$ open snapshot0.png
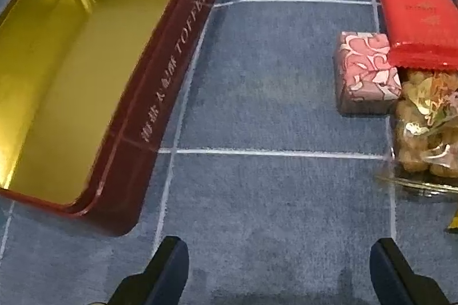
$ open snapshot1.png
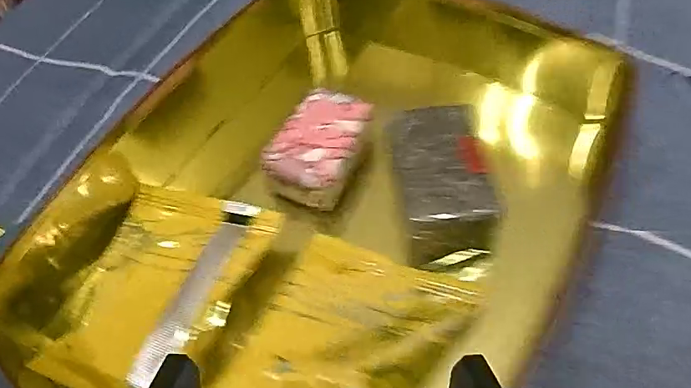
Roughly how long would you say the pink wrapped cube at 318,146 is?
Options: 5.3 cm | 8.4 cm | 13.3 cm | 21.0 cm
5.3 cm
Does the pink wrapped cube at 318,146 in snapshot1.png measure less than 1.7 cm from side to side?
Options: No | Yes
No
